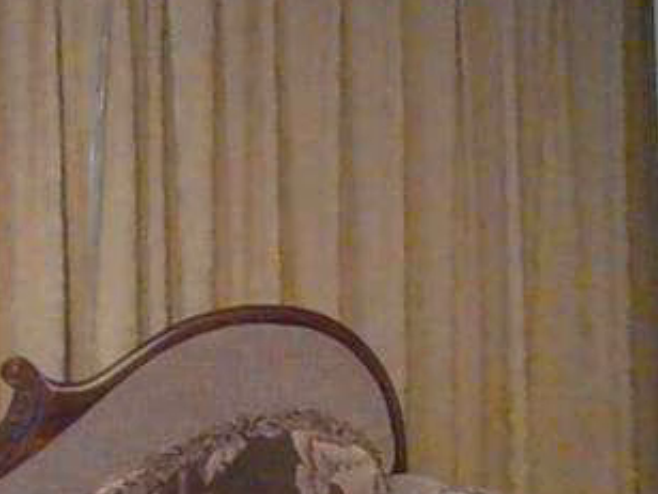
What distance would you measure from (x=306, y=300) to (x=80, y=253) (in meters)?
0.625

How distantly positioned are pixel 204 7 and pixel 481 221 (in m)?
0.980

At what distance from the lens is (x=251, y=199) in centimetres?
231.1

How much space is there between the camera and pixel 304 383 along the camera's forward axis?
168.6cm

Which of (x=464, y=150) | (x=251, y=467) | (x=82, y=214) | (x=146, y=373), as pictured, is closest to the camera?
(x=251, y=467)

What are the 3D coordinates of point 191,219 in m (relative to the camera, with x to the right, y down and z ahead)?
(-0.373, -0.074, 2.248)

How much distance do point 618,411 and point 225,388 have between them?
1332mm

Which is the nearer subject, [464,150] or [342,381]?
[342,381]

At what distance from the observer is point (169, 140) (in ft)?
7.442

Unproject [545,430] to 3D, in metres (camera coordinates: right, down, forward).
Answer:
(0.603, 0.520, 2.418)

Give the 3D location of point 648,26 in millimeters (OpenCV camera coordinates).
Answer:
(906, -627, 2619)

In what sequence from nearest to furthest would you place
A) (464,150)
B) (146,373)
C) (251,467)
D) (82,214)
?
(251,467) < (146,373) < (82,214) < (464,150)

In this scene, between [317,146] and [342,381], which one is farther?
[317,146]

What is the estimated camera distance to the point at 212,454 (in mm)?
1422

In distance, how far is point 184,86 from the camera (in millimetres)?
2298

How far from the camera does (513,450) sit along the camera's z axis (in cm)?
236.9

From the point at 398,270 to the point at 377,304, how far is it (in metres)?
0.112

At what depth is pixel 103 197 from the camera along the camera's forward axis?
2.174m

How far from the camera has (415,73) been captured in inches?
97.57

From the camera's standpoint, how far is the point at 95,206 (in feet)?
7.121

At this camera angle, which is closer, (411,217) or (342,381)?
(342,381)

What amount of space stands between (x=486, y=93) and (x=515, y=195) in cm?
30.8

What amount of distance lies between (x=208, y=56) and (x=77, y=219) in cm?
58.0
